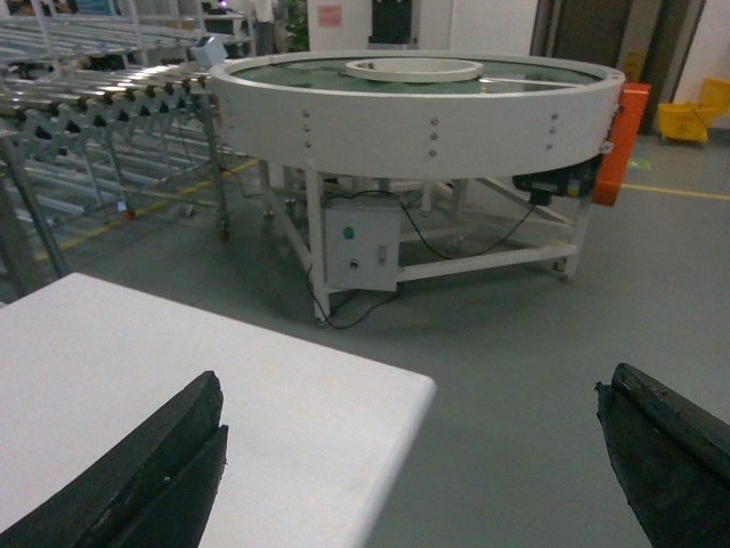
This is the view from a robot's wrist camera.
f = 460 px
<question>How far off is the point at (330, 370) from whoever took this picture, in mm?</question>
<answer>About 456 mm</answer>
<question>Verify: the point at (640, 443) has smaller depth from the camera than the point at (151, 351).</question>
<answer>Yes</answer>
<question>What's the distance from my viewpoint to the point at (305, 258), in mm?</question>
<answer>About 1964 mm</answer>
